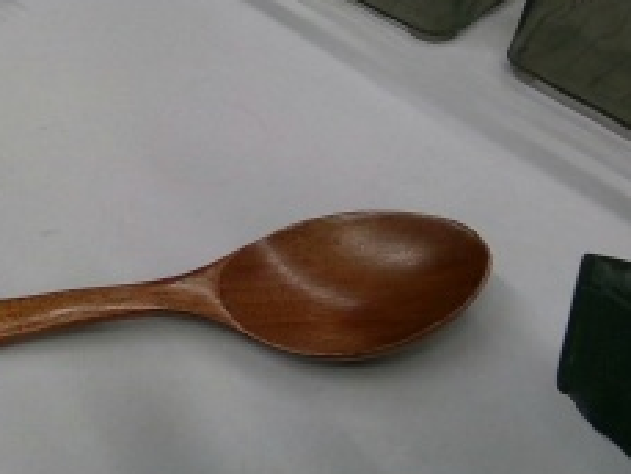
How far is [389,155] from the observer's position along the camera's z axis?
0.639 feet

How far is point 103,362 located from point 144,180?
6.2cm

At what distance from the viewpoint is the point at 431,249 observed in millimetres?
153

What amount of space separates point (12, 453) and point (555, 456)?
0.123 metres

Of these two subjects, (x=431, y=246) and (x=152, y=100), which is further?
(x=152, y=100)

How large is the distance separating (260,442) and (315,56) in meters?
0.143

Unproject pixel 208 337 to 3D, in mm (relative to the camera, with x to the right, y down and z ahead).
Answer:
(-28, 26, 153)

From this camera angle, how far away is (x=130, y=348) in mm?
150

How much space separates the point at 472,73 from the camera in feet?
0.721

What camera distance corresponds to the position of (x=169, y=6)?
24.1 cm

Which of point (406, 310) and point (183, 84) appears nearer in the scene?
point (406, 310)

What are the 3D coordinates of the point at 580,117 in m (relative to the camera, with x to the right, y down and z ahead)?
(0.083, -0.039, 0.209)

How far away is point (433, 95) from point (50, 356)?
0.149m

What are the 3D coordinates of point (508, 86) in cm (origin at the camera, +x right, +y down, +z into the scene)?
(6.4, -5.1, 21.6)

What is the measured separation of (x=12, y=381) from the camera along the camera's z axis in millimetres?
142

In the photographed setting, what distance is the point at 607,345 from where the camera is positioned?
0.089 meters

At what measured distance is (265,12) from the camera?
239 mm

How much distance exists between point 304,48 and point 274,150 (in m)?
0.054

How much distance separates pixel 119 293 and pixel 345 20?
0.146 meters

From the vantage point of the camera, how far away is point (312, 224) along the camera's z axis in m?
0.160
